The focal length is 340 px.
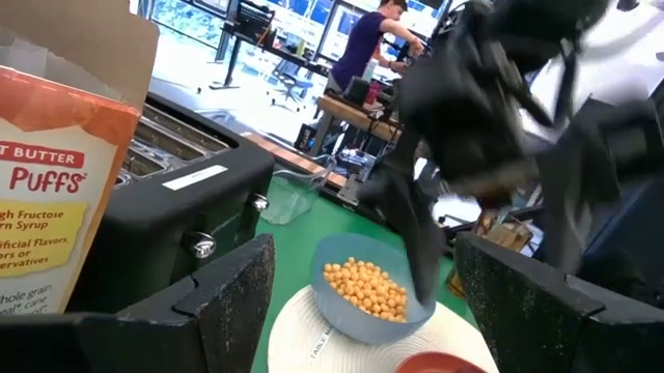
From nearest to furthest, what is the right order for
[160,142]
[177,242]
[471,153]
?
1. [471,153]
2. [177,242]
3. [160,142]

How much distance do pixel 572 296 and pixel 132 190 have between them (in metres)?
0.254

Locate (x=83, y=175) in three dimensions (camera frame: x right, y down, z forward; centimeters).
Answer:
(-8.9, -0.5, 11.7)

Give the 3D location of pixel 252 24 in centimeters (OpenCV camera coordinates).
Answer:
(-89.6, -179.2, 360.9)

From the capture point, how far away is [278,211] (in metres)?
0.610

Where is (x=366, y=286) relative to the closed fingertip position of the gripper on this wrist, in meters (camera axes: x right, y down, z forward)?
(0.034, 0.117, 0.364)

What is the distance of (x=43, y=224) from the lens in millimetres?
113

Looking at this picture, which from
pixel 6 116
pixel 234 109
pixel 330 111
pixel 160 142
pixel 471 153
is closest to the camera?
pixel 6 116

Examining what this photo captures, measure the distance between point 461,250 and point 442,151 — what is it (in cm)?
13.7

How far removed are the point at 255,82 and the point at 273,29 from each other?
0.616 m

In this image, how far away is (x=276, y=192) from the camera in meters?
0.635

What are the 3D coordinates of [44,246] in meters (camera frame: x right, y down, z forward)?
(-0.102, 0.020, 0.116)

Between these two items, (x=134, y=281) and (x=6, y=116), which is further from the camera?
(x=134, y=281)

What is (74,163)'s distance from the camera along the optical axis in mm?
113

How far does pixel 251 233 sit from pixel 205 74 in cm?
395.1

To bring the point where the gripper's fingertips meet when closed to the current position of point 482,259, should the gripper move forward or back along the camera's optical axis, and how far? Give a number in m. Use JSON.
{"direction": "back", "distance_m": 0.021}

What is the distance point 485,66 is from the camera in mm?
225

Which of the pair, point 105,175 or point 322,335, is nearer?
point 105,175

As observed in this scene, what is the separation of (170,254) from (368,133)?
1.921 metres

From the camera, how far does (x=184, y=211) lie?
24.8cm

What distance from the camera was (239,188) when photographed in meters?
0.327

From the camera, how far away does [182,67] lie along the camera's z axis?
373.6 cm

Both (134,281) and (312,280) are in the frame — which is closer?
(134,281)

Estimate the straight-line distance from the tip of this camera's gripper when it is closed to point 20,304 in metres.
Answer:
0.124

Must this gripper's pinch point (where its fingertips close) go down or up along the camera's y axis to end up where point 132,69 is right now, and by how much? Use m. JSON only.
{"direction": "up", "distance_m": 0.065}

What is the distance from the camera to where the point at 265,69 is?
3838 millimetres

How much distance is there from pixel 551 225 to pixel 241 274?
18.3 centimetres
